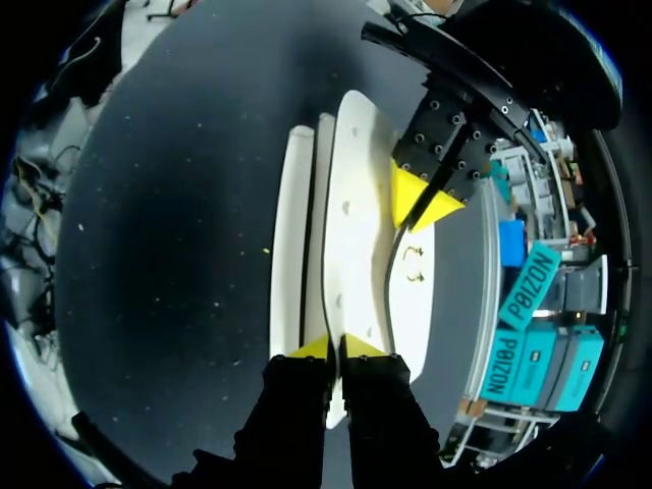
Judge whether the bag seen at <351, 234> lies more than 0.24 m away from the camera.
No.

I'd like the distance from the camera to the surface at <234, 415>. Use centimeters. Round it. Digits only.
11

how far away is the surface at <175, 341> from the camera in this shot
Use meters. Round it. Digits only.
0.09

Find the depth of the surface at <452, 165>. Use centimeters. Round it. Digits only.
10

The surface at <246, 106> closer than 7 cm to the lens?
No.

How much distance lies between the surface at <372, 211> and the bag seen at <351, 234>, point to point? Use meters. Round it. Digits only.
0.02

